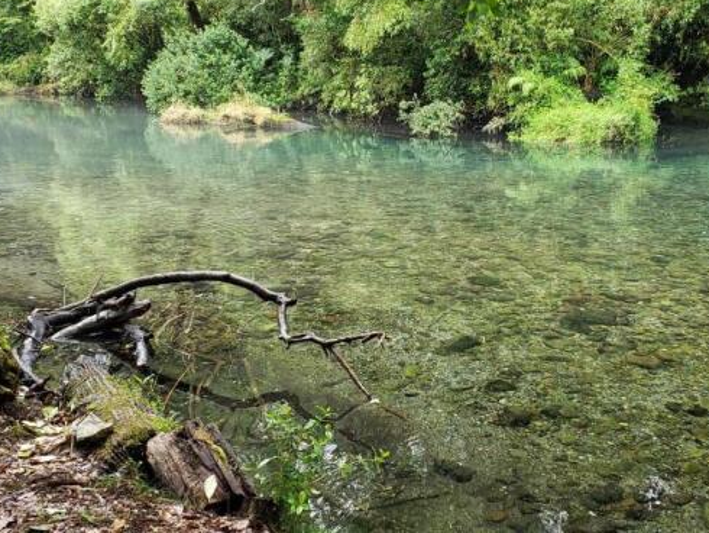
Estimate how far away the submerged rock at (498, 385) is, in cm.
528.9
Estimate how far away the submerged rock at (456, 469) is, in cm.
417.6
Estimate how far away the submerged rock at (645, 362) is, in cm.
574.6
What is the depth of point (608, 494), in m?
3.953
